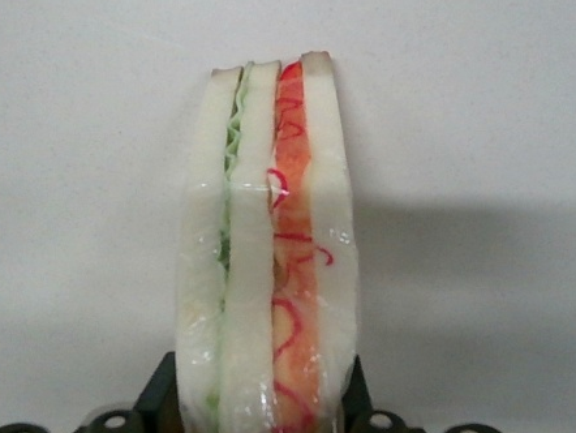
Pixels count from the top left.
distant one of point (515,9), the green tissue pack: not in view
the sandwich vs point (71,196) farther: point (71,196)
